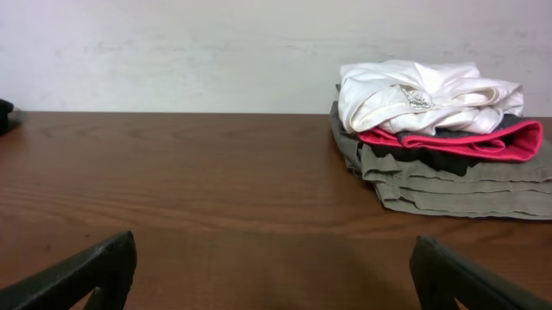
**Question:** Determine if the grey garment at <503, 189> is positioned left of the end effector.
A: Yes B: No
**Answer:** B

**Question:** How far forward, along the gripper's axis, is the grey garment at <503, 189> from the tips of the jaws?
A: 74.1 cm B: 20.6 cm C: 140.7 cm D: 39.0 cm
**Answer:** B

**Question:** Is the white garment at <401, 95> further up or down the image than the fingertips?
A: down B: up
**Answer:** B

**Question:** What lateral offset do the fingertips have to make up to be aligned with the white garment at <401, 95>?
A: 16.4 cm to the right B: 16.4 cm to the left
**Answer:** A

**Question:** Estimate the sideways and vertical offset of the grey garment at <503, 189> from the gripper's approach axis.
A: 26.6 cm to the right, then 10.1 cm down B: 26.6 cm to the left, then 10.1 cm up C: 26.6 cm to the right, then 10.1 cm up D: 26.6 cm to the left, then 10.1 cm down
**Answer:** A

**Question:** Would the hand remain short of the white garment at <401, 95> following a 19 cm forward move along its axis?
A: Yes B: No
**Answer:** A

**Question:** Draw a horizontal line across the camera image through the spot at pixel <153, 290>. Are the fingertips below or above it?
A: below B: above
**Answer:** B

